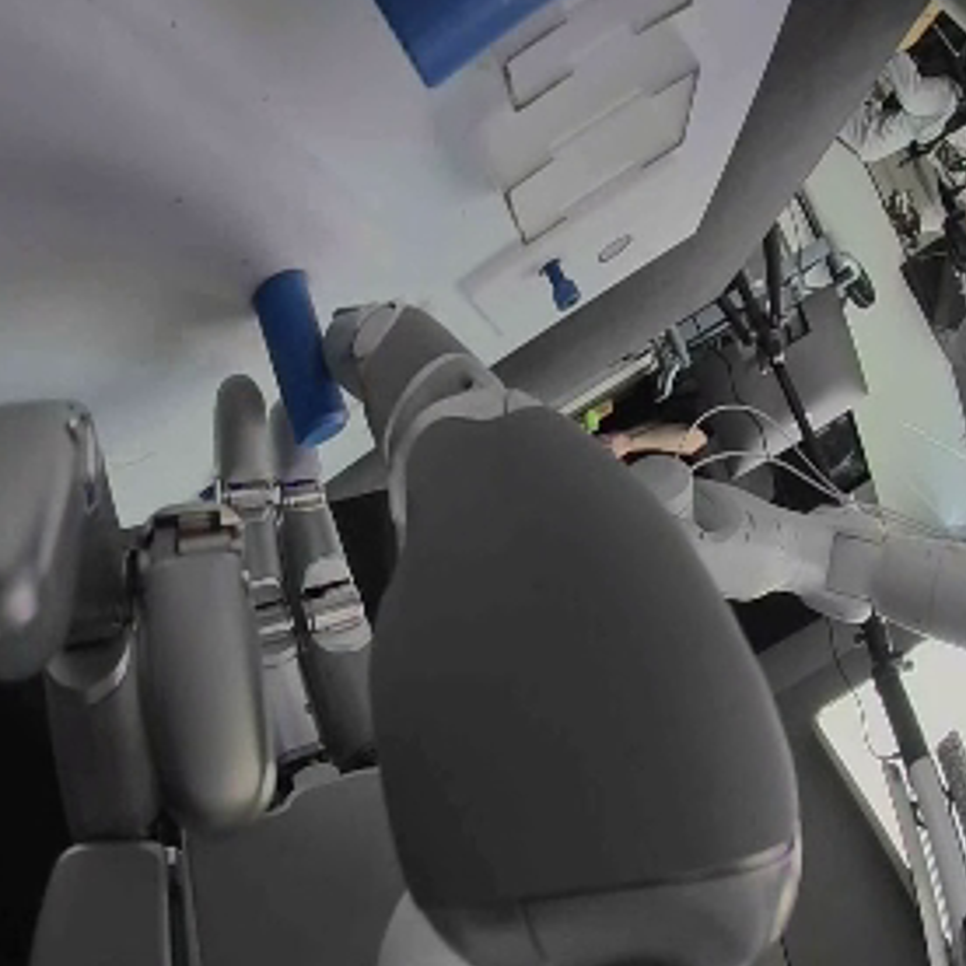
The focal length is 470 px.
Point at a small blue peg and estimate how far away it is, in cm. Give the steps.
Position in the image: (295, 351)
Opposite edges: (274, 274), (325, 438)
Span in the image = √((325 - 274)² + (438 - 274)²) = 172 px
Real span ≈ 4.2 cm
Distance from the camera = focal length × real span / span in the image = 470 × 4.2 / 172 = 11.5 cm
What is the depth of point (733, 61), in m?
0.132
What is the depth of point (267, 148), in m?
0.095
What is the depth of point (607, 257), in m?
0.245
